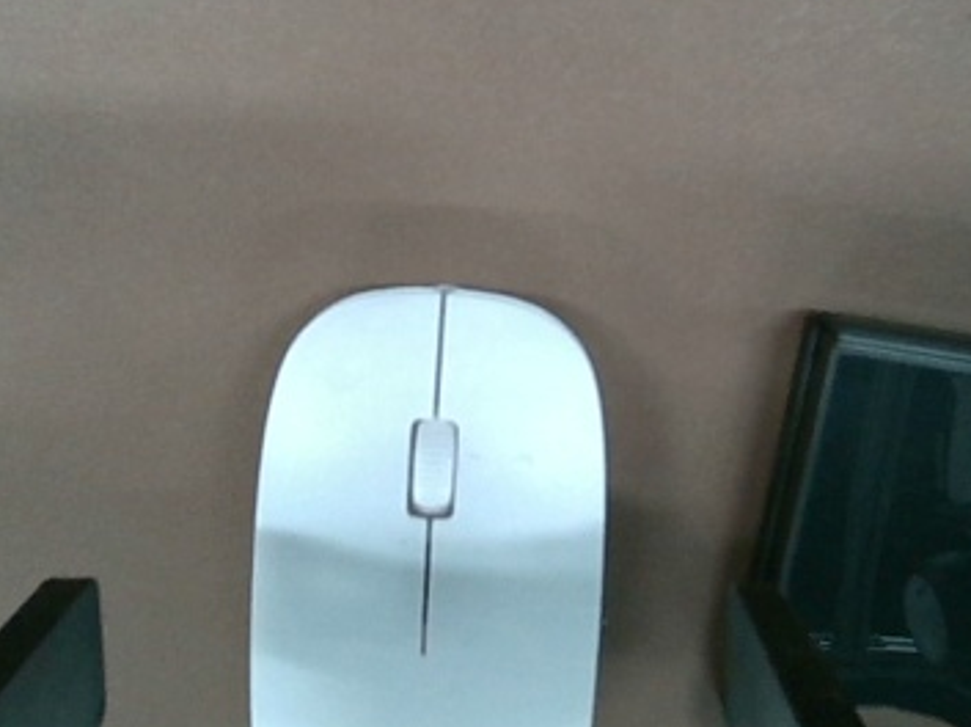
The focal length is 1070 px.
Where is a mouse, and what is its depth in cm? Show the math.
Location: (433, 455)
Endpoints: (254, 579), (600, 595)
Span in the image = sqrt((600 - 254)^2 + (595 - 579)^2) = 346 px
True span ≈ 5.5 cm
Distance = focal length * true span / span in the image = 1070 * 5.5 / 346 = 17.0 cm
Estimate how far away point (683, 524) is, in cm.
19.0
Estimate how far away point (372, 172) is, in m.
0.182
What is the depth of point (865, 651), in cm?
17.6
